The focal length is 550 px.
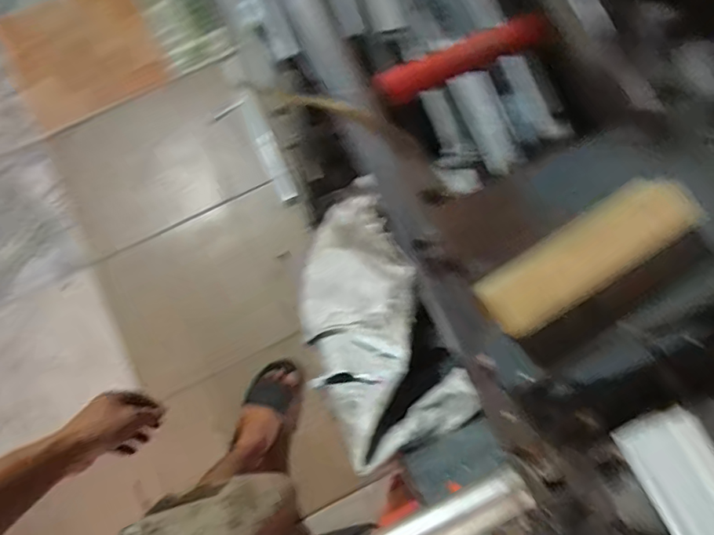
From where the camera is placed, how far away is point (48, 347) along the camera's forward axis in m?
1.571

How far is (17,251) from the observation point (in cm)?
158.8

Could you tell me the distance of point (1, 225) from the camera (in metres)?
1.601

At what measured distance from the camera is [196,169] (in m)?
1.694

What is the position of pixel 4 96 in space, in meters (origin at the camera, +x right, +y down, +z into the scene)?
(-1.086, -0.528, 1.685)

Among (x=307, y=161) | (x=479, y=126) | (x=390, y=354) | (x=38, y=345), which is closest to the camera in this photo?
(x=479, y=126)

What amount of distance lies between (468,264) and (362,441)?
1.296 feet

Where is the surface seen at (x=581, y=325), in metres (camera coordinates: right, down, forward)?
(0.230, 0.060, 0.560)

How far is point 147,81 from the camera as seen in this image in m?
1.782

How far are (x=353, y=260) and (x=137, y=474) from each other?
35.60 inches

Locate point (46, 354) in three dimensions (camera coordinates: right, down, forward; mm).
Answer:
(-889, 251, 1567)

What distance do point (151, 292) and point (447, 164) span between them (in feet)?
3.580

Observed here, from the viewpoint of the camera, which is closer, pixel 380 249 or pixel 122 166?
pixel 380 249

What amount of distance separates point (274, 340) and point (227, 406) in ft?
0.736

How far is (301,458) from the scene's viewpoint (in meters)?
1.506

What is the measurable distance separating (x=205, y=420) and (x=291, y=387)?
26.7cm

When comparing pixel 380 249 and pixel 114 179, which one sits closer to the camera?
pixel 380 249

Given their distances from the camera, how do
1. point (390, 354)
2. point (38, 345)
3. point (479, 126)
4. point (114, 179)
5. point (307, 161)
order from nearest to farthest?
point (479, 126) < point (390, 354) < point (307, 161) < point (38, 345) < point (114, 179)

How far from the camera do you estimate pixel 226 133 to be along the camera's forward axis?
173.2cm

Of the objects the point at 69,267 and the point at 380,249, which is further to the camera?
the point at 69,267

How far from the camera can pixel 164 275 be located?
5.264 feet

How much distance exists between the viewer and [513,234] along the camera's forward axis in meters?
0.536

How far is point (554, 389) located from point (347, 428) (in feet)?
1.208
